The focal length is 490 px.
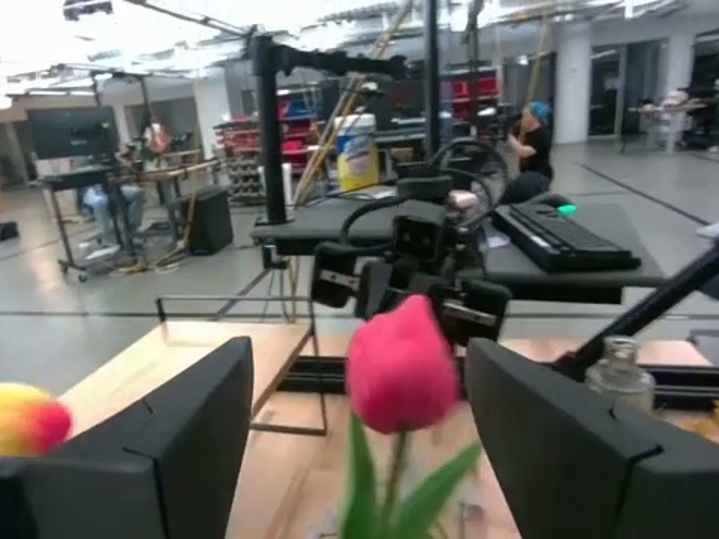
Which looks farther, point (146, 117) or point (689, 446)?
point (146, 117)

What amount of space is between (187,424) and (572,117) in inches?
217.29

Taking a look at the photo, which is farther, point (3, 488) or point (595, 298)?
point (595, 298)

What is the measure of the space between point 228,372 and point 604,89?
5745 millimetres

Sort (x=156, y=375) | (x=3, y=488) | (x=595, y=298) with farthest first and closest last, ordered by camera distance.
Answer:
(x=595, y=298) > (x=156, y=375) > (x=3, y=488)

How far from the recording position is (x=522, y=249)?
40.17 inches

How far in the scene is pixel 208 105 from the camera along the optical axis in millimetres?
4654

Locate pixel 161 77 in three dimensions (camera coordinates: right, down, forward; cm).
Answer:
(-195.0, -188.8, 459.5)

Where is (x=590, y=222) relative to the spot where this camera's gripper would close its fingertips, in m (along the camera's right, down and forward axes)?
(0.486, -0.120, 0.960)

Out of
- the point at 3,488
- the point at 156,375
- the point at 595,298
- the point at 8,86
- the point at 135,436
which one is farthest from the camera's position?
the point at 8,86

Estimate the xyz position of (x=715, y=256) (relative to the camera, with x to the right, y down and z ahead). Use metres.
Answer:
(0.370, -0.013, 0.538)

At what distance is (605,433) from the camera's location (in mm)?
67

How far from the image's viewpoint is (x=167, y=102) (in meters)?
4.64

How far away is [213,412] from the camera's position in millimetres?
74

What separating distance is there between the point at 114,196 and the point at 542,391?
4.67 meters

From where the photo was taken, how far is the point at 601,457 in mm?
66

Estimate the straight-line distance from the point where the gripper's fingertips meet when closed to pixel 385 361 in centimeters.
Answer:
7.4

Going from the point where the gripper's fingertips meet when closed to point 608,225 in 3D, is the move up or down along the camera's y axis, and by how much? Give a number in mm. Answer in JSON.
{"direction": "up", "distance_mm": 111}

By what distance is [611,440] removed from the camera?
6.5cm

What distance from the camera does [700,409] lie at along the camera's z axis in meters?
0.58

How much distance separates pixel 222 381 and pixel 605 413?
59 mm

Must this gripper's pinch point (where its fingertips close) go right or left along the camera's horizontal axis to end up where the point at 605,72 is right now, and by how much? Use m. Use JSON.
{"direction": "right", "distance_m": 2.391}

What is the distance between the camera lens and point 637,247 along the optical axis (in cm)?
89.5

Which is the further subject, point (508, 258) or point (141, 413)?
point (508, 258)

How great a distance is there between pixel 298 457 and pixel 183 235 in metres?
4.27

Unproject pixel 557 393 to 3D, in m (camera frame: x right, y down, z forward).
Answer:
(0.031, 0.020, 0.080)

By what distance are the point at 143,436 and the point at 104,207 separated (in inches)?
185.25
